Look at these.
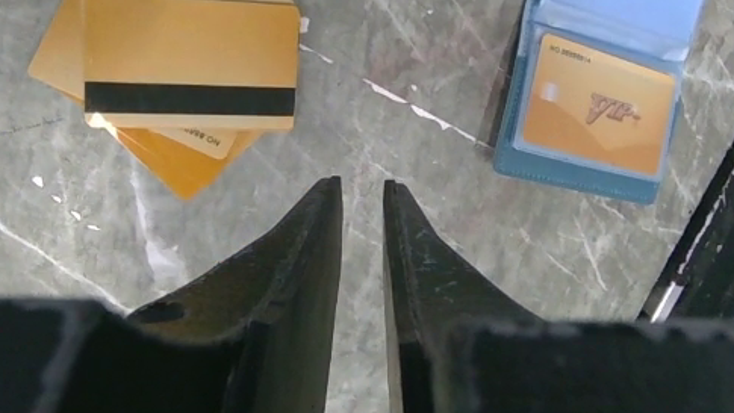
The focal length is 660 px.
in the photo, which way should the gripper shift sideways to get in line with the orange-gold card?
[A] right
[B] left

A

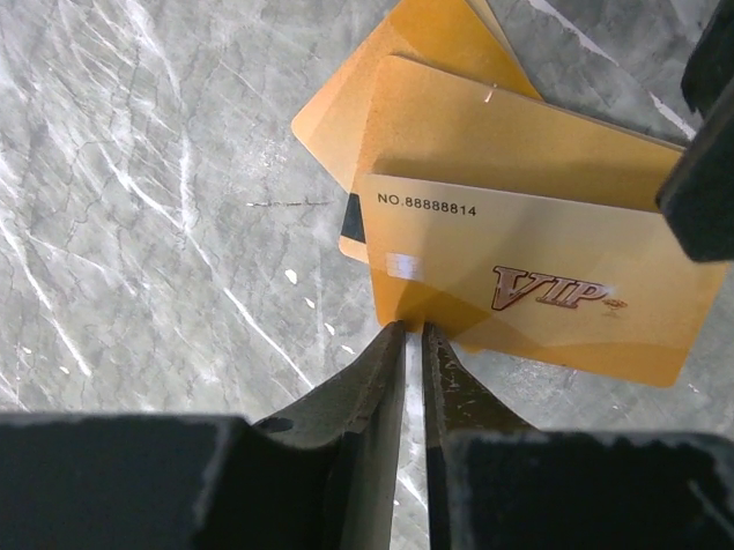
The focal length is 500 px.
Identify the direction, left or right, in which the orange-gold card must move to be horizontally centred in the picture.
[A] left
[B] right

A

